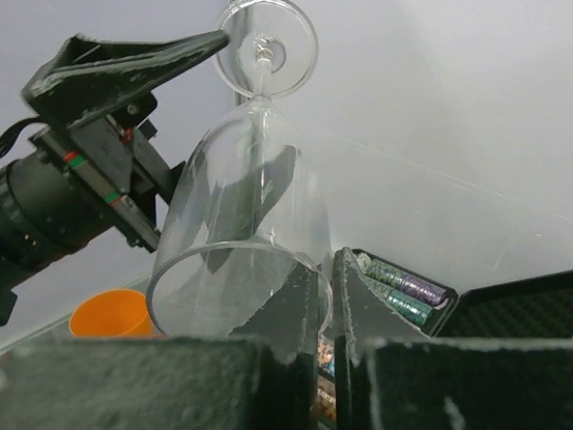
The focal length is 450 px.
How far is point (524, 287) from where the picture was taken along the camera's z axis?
0.630m

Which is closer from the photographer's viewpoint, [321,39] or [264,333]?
[264,333]

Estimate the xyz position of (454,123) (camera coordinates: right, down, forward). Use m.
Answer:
(0.249, -0.135, 0.638)

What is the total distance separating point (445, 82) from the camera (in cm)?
62.4

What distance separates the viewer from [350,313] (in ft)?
0.295

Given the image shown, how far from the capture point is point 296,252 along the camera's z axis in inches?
5.02

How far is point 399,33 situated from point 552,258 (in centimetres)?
39.7

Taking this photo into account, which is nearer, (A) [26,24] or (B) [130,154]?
(B) [130,154]

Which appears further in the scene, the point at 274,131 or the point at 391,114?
the point at 391,114

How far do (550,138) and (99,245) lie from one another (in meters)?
0.758

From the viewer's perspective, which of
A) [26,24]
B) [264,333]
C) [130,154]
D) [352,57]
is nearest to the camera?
[264,333]

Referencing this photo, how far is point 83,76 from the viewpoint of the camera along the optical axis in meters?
0.193

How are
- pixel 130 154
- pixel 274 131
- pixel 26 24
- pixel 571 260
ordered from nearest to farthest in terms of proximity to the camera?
pixel 274 131 → pixel 130 154 → pixel 571 260 → pixel 26 24

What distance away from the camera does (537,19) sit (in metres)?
0.508

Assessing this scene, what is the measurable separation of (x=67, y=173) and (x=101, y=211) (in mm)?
24

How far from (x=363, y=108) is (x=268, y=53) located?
1.566ft

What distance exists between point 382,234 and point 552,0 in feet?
1.500

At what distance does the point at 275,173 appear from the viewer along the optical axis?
150 mm

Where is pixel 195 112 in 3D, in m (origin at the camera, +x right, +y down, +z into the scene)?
(-0.173, -0.198, 0.880)

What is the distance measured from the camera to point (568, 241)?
577mm

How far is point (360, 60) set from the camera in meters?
0.716

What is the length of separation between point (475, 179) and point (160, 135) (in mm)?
559

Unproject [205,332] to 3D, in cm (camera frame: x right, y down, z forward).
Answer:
(-2.5, 3.7, 14.4)
